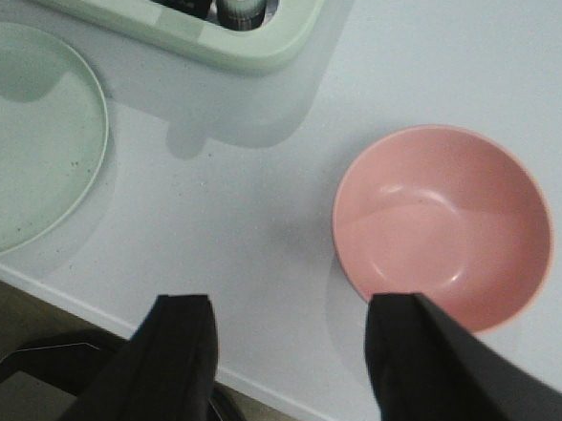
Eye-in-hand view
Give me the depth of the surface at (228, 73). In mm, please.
378mm
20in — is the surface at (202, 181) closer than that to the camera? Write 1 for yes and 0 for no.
1
